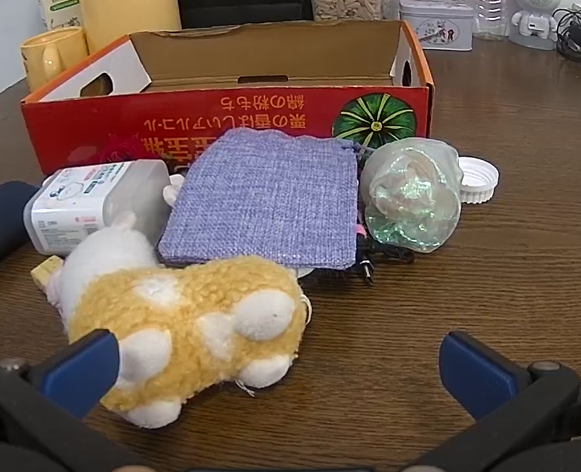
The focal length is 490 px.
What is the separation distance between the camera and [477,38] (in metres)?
0.689

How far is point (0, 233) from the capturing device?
29.5cm

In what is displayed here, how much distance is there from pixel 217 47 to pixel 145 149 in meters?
0.223

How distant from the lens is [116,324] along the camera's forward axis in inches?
6.85

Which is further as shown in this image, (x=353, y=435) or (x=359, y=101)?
(x=359, y=101)

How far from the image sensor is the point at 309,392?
21.1cm

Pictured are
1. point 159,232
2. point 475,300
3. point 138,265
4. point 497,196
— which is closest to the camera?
point 138,265

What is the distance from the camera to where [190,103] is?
0.336 meters

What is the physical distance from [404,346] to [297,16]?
574 millimetres

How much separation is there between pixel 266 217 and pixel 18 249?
190 mm

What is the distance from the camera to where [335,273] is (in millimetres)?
274

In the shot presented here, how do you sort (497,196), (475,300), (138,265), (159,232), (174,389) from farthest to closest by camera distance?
(497,196), (159,232), (475,300), (138,265), (174,389)

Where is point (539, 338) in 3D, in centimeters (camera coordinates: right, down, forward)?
(12.5, 5.2, 22.2)

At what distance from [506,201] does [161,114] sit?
253 millimetres

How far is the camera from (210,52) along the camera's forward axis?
534 mm

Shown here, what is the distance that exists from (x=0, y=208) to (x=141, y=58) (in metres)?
0.310

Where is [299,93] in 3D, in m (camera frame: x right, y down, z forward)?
(0.006, -0.095, 0.322)

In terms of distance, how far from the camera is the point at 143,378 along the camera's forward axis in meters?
0.173

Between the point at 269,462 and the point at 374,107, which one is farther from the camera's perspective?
the point at 374,107

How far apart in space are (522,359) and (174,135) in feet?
0.907

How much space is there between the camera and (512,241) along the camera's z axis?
0.284 meters

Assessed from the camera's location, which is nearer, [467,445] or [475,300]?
[467,445]

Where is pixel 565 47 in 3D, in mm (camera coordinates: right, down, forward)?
(427, -286, 638)
